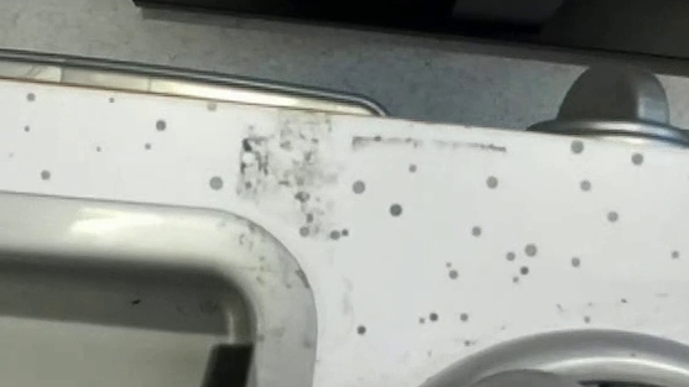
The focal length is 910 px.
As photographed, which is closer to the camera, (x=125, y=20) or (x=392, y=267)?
(x=392, y=267)

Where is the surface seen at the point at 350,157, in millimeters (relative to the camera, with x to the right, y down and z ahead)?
(1, -8, 208)

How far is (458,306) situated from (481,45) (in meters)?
0.623

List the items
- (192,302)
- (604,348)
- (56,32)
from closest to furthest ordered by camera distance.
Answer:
(604,348) → (192,302) → (56,32)

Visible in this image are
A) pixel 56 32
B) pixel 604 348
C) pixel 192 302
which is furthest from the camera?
pixel 56 32

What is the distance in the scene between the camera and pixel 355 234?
20.6cm

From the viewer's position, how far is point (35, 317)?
261 millimetres

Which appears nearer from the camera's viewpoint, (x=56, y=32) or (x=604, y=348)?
(x=604, y=348)

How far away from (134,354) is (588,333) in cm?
13.1

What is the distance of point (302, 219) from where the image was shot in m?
0.207

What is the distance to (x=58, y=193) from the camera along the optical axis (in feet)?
0.688

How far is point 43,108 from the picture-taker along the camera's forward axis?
211mm

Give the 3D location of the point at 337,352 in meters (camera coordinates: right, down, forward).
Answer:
(-0.002, 0.036, 0.203)

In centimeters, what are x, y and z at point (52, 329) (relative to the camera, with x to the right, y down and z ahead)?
(-8.4, 4.0, 26.1)

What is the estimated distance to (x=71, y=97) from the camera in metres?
0.211

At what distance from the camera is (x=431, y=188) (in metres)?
0.207

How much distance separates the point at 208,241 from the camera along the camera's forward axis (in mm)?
206

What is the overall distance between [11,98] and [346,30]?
604mm

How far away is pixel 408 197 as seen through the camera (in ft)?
0.680

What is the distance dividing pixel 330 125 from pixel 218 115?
2.6cm

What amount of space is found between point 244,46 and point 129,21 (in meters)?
0.099

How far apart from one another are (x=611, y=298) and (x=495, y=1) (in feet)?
1.864

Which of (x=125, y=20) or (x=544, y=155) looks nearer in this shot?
(x=544, y=155)
